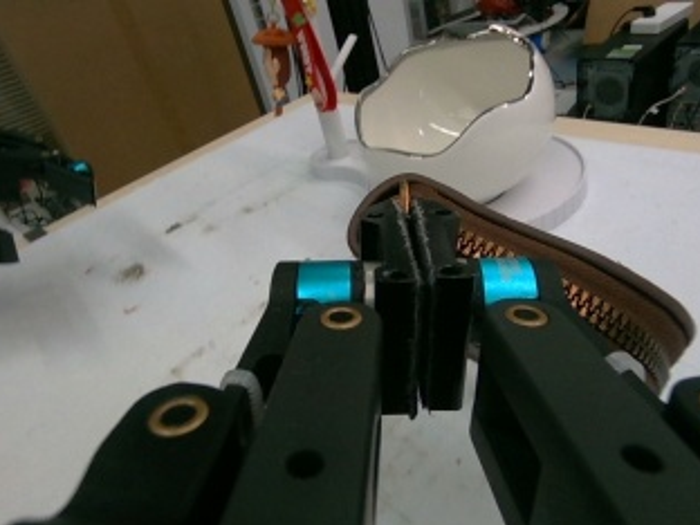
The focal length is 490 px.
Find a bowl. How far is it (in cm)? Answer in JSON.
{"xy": [458, 106], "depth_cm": 37.9}
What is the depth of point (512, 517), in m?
0.07
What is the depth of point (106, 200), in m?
0.58
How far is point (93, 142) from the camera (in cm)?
172.2
